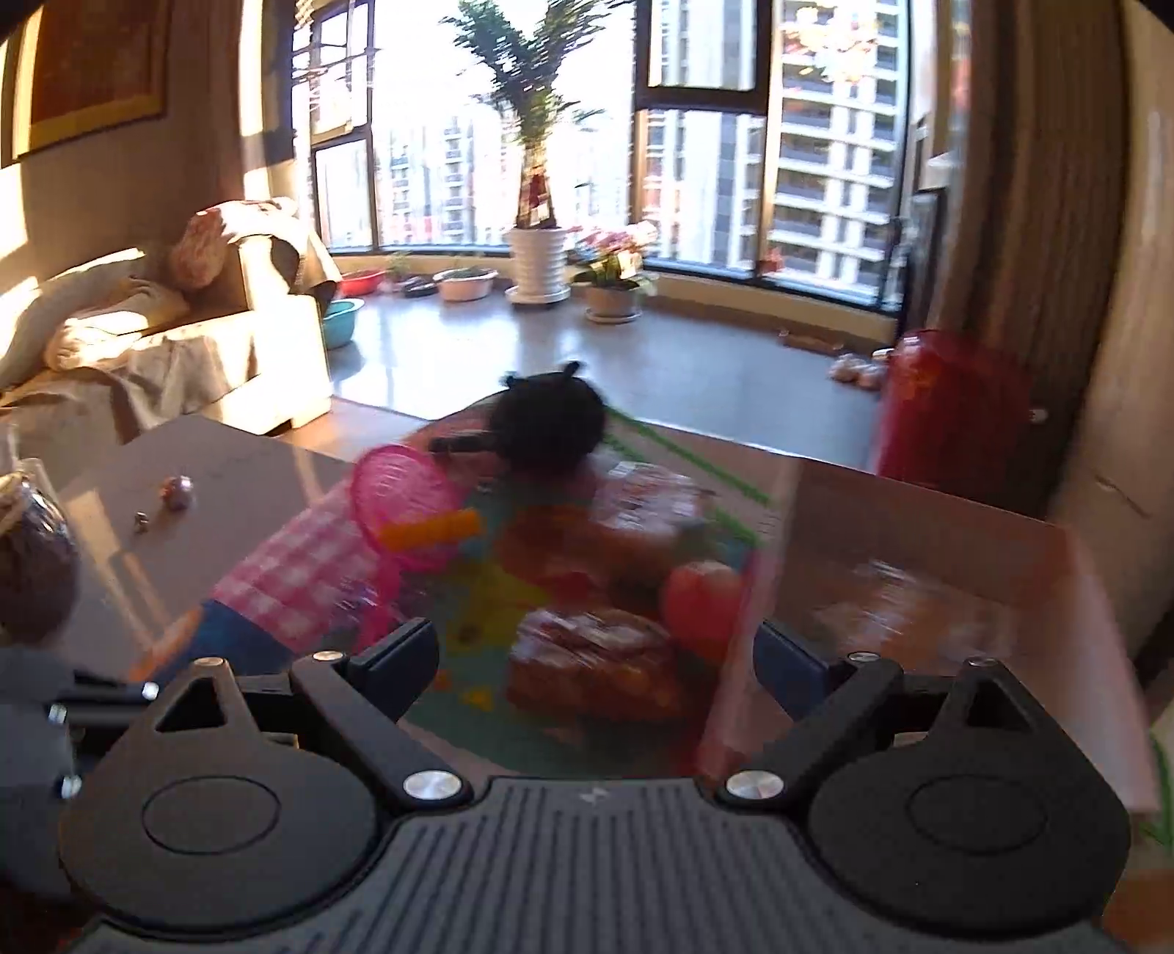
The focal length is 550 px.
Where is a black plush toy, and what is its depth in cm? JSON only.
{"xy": [547, 422], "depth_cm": 37.0}
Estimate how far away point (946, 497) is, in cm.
26.2
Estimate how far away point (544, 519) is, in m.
0.354
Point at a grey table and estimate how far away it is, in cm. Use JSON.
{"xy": [147, 529], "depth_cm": 51.4}
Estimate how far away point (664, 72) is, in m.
2.145
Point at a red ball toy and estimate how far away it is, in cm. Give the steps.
Pixel: (708, 595)
Opposite edges: (682, 648), (720, 563)
Span in pixels = √((720 − 682)² + (648 − 563)²) = 93 px
True span ≈ 4.2 cm
Depth = focal length × true span / span in pixels = 550 × 4.2 / 93 = 24.8 cm
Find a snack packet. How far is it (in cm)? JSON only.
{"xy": [594, 660], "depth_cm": 24.1}
